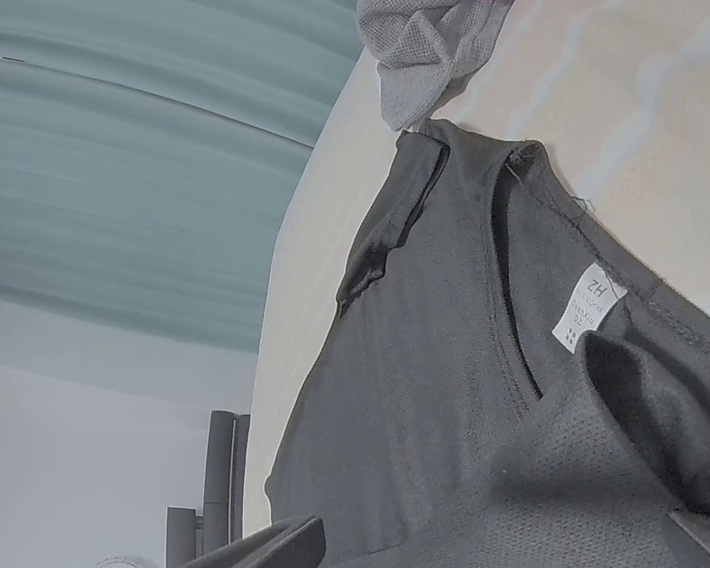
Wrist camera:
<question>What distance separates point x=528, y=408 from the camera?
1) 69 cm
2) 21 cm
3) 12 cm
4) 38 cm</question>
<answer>3</answer>
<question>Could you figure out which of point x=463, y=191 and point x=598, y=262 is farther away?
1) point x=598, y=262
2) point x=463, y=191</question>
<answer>2</answer>
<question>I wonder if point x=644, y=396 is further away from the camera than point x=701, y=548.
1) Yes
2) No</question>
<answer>1</answer>
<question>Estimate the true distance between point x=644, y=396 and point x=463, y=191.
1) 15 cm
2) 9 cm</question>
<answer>1</answer>
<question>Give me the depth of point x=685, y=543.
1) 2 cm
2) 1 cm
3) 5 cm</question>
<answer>3</answer>
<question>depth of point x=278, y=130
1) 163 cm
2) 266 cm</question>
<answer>1</answer>
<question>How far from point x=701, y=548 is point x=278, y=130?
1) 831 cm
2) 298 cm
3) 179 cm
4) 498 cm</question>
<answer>3</answer>
